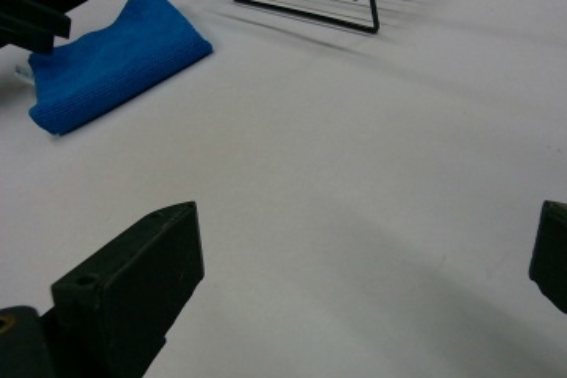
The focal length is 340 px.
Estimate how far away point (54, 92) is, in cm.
28.8
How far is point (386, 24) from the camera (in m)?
0.27
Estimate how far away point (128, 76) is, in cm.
28.8
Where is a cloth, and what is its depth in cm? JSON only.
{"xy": [111, 59], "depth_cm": 31.0}
